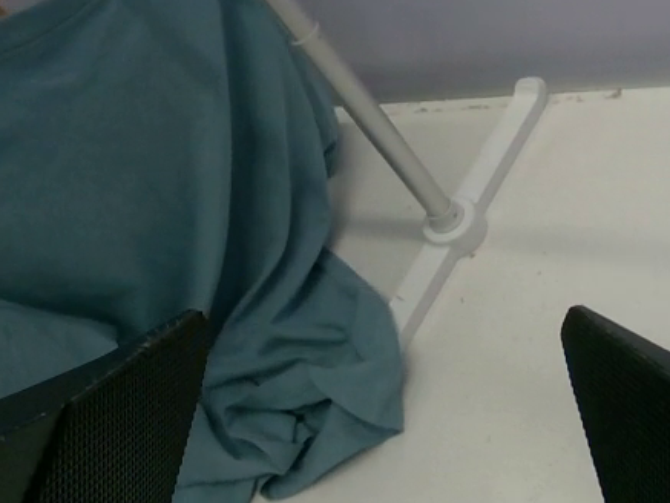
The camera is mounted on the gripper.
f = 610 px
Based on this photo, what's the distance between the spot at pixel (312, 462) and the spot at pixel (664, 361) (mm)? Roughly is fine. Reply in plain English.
Approximately 453 mm.
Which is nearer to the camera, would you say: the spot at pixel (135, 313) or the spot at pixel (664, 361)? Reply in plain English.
The spot at pixel (664, 361) sits closer.
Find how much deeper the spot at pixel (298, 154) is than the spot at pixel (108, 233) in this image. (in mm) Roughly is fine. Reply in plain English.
The spot at pixel (298, 154) is farther by 116 mm.
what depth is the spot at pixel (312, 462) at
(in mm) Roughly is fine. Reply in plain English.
About 519 mm from the camera.
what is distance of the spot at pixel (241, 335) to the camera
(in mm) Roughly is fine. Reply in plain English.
I'd estimate 614 mm.
